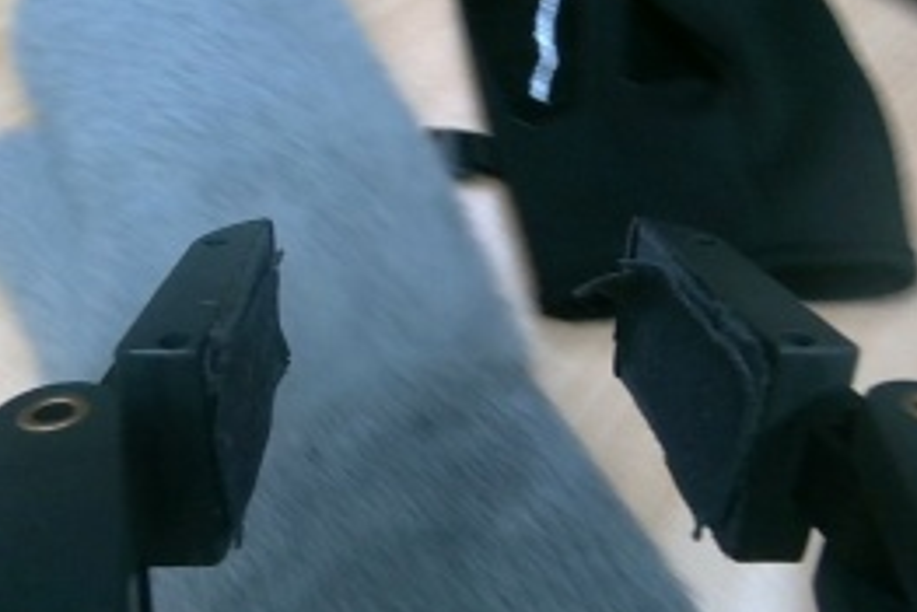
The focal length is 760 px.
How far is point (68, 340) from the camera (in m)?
0.167
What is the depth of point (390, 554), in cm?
13.6
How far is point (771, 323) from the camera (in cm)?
8.0
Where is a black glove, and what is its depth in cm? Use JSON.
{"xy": [684, 106], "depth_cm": 17.5}
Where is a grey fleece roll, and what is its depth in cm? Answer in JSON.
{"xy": [446, 582], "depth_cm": 13.2}
